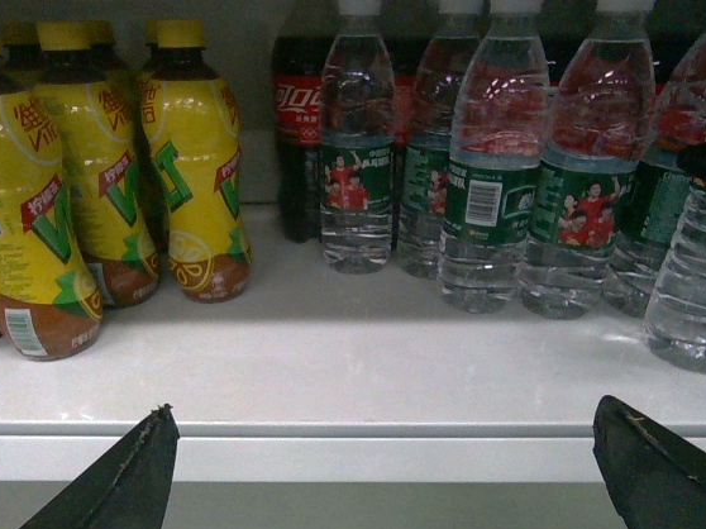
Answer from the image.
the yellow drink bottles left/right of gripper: Left
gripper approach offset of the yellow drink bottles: 29 centimetres
